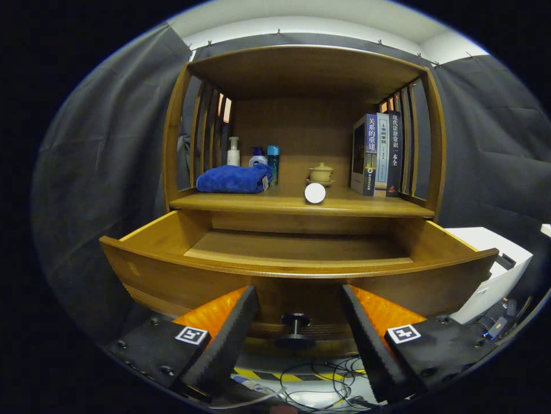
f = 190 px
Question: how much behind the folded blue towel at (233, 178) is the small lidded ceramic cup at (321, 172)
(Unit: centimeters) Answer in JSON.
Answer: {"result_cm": 11.2}

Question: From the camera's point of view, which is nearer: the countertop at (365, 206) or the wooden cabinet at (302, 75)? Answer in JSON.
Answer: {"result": "countertop"}

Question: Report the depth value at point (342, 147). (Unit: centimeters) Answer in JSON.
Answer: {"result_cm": 60.5}

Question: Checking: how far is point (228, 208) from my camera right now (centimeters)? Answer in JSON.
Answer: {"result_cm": 33.6}

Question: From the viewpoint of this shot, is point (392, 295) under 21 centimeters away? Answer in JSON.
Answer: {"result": true}

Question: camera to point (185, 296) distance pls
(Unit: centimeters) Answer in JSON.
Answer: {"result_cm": 15.9}

